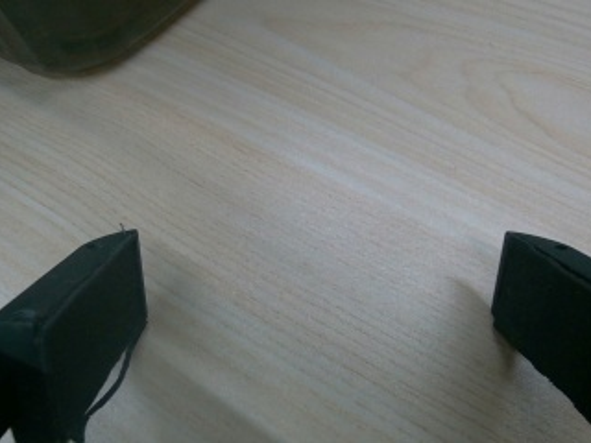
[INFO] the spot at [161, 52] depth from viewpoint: 6 in
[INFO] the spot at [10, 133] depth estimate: 5 in
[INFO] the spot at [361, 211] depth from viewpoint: 5 in
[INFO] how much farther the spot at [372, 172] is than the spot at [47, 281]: 2 in
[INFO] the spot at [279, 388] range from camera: 4 in
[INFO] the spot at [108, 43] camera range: 6 in
